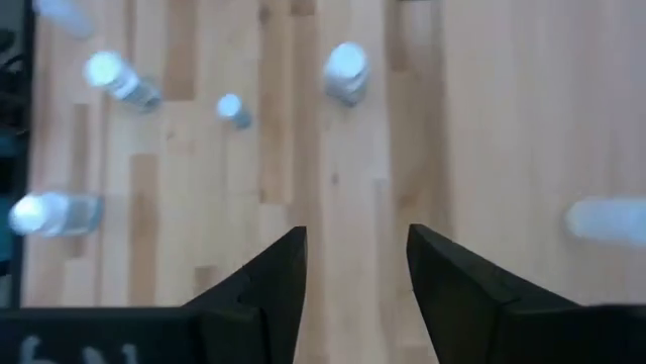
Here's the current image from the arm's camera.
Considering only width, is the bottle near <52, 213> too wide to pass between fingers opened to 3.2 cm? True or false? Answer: true
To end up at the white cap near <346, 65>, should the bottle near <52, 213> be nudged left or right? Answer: right
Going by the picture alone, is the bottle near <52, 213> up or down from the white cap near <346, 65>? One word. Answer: down
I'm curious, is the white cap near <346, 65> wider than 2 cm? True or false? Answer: true
